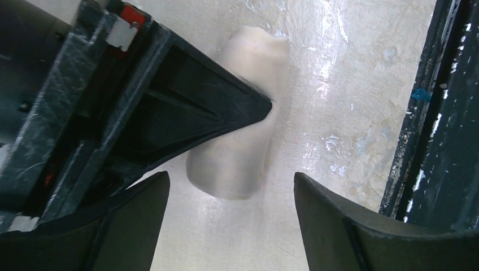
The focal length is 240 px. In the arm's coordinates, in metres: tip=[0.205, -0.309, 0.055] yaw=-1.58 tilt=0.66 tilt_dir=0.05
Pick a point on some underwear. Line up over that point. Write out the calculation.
Underwear: pixel (238, 164)
Going straight down, the gripper lands at: (231, 173)
Gap right in the image ≈ 0.004 m
Gap up in the image ≈ 0.006 m
Image right, in the arm's axes = (cos(yaw), sin(yaw)) = (cos(-1.58), sin(-1.58)) = (-0.009, -1.000)
Image up, in the arm's axes = (-sin(yaw), cos(yaw)) = (1.000, -0.009)
Move = gap right × image right + gap up × image up = 0.004 × (-0.009, -1.000) + 0.006 × (1.000, -0.009) = (0.006, -0.004) m
Target = tip + move = (0.205, -0.309) + (0.006, -0.004) = (0.211, -0.313) m
Distance to move = √(0.006² + (-0.004)²) = 0.007 m
Lined up before moving (within 0.02 m)? 0.007 < 0.02, so yes
